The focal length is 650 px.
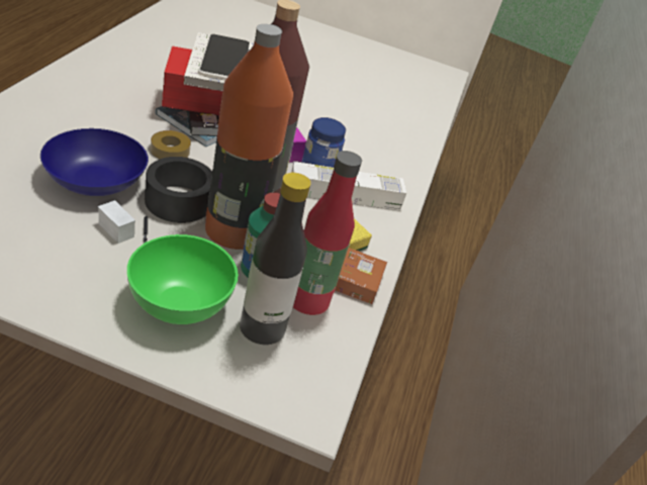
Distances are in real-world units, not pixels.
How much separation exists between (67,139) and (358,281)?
1.617 ft

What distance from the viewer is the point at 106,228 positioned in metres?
0.90

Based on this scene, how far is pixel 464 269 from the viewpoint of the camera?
82.57 inches

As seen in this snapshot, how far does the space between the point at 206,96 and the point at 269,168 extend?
327 mm

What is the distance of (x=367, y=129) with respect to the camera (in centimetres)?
127.9

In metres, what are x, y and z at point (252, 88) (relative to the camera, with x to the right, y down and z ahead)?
(-0.085, -0.185, 0.782)

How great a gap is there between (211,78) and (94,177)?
9.91 inches

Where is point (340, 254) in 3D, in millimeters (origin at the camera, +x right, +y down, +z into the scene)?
(20, 14, 806)

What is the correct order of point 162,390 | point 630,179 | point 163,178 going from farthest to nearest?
1. point 163,178
2. point 630,179
3. point 162,390

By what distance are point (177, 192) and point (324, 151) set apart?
0.26m

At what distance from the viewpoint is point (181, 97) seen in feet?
3.66

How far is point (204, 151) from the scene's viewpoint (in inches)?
43.45

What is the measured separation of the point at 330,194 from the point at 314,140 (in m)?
0.31

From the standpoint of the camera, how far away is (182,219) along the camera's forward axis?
3.106 ft

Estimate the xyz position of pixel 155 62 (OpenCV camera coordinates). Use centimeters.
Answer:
(-33.7, -36.1, 130.3)

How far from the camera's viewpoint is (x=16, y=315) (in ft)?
2.50

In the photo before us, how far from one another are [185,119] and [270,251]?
1.671ft

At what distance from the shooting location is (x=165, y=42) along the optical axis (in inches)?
54.18

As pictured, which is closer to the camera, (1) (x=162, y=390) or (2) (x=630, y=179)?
(1) (x=162, y=390)

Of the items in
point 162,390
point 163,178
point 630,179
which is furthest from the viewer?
point 163,178

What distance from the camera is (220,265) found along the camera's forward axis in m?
0.85

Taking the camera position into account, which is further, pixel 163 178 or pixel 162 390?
pixel 163 178
